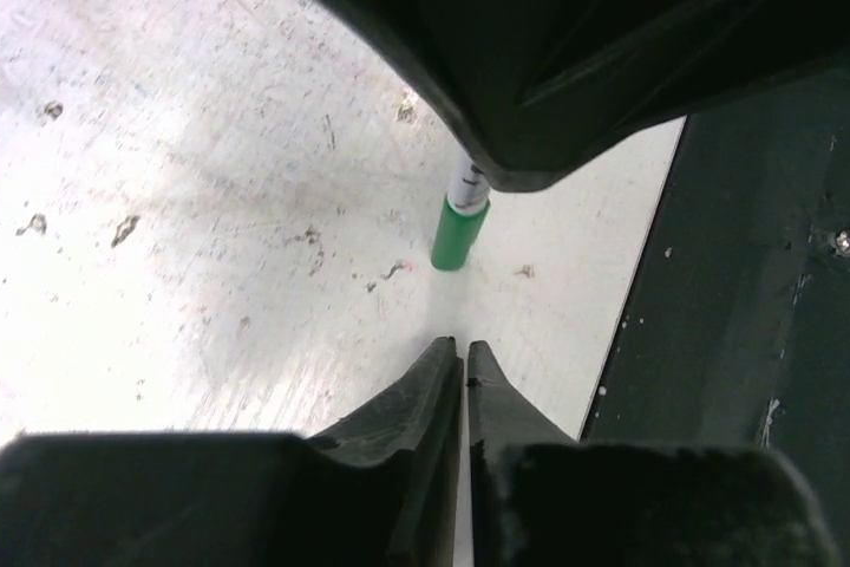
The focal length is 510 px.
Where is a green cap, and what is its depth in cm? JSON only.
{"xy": [457, 230], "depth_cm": 13.9}
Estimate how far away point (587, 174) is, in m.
0.19
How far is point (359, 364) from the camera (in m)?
0.16
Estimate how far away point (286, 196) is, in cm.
16.5
